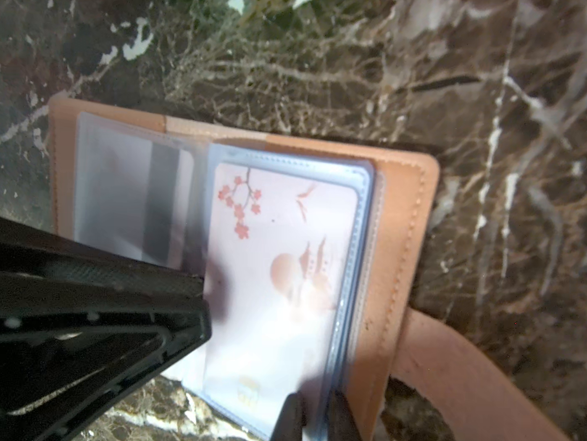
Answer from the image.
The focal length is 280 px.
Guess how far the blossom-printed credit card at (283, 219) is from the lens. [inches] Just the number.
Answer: 3.6
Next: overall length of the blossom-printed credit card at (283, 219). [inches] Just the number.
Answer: 3.3
